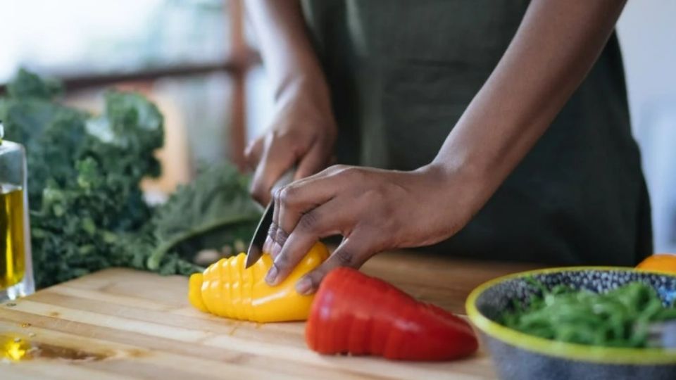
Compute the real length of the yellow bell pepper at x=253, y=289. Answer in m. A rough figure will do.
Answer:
About 0.09 metres.
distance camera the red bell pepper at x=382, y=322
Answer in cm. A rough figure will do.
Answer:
The red bell pepper at x=382, y=322 sits about 78 centimetres away.
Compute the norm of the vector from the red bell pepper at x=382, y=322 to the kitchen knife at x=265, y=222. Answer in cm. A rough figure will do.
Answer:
About 14 centimetres apart.
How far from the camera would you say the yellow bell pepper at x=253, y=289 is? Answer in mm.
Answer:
Its depth is about 851 millimetres.
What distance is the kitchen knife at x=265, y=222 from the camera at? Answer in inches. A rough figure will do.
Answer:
It's 35 inches away.
